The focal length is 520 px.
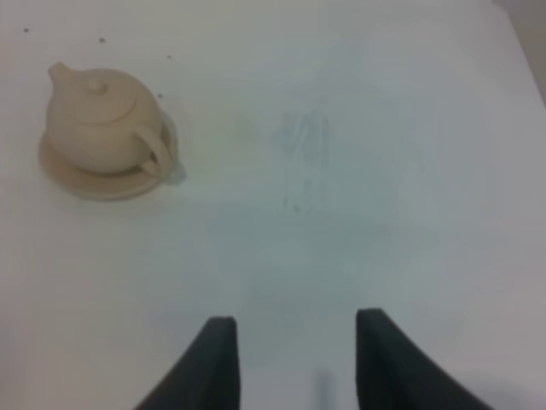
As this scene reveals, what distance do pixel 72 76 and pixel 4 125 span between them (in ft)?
0.30

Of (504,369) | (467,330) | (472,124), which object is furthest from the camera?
(472,124)

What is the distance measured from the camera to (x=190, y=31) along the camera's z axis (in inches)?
22.41

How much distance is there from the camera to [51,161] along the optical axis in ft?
1.42

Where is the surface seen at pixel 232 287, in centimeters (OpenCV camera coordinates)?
(-3.2, 6.2, 39.2)

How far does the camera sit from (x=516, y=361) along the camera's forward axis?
3.65 inches

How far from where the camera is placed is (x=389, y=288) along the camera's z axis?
41.5cm

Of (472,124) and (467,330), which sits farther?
(472,124)

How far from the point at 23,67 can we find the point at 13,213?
0.17 meters

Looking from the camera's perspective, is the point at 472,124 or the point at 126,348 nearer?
the point at 126,348

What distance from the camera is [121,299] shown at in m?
0.37

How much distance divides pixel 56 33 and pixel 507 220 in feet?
1.56

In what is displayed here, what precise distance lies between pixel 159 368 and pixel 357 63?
1.291 ft

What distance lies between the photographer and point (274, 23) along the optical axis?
60.3 cm

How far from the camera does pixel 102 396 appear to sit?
0.10 metres

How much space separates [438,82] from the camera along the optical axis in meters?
0.59

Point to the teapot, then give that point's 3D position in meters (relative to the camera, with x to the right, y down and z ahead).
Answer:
[101,120], at (-0.132, -0.065, 0.398)

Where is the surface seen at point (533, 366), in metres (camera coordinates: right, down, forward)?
(0.044, 0.027, 0.089)
